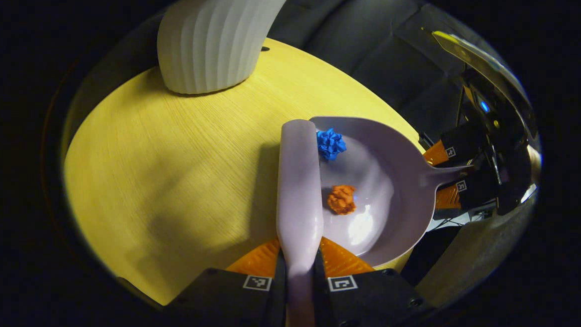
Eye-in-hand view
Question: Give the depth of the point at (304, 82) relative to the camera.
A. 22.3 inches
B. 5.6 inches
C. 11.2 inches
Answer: C

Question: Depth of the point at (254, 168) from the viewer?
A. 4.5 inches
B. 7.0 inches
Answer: B

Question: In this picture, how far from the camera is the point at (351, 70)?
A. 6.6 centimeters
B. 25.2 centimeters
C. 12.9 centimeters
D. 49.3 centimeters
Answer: D

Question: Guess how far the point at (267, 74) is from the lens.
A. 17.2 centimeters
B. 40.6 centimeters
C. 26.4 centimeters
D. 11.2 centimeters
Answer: C

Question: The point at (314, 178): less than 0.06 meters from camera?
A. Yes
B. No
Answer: B

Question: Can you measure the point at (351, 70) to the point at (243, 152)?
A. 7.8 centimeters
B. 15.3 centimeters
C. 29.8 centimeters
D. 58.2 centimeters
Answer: D

